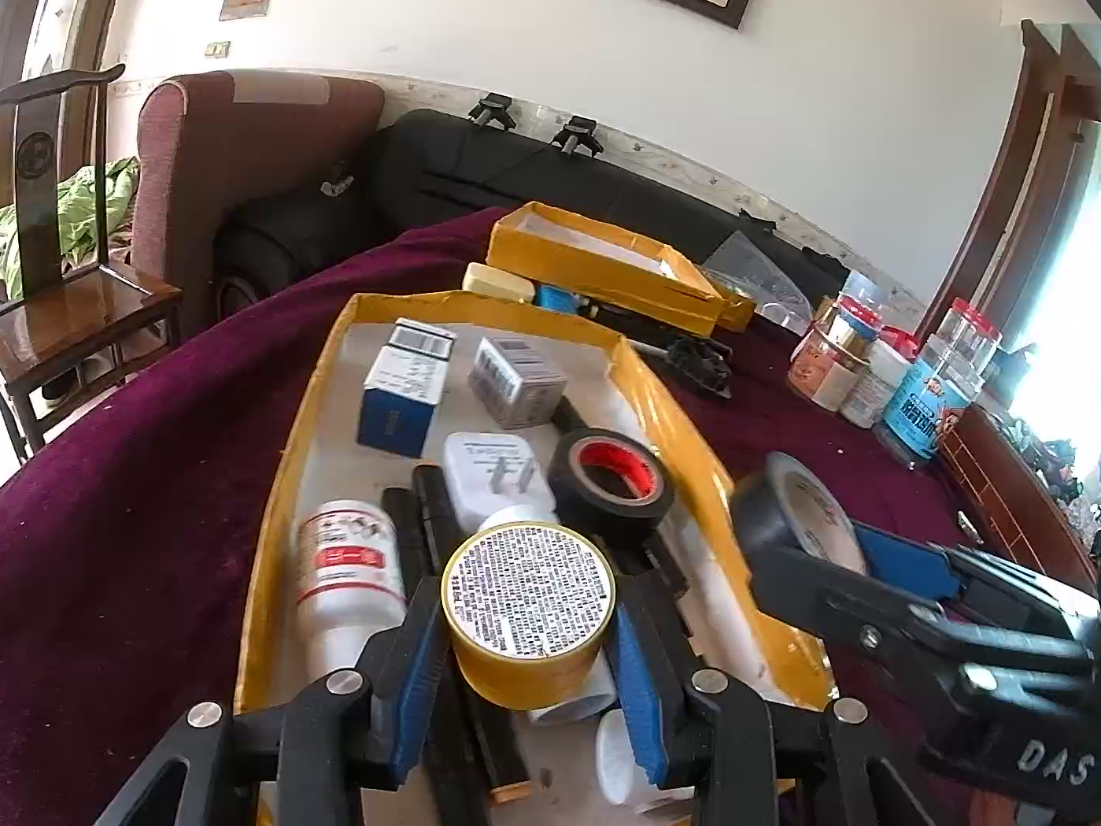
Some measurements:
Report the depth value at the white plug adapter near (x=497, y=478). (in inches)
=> 8.0
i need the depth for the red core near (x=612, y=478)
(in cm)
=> 23.5
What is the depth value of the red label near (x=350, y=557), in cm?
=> 14.0
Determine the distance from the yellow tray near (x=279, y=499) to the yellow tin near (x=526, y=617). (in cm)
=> 9.3
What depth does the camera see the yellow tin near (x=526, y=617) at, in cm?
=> 10.2
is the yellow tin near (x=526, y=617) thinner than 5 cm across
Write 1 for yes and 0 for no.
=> 1
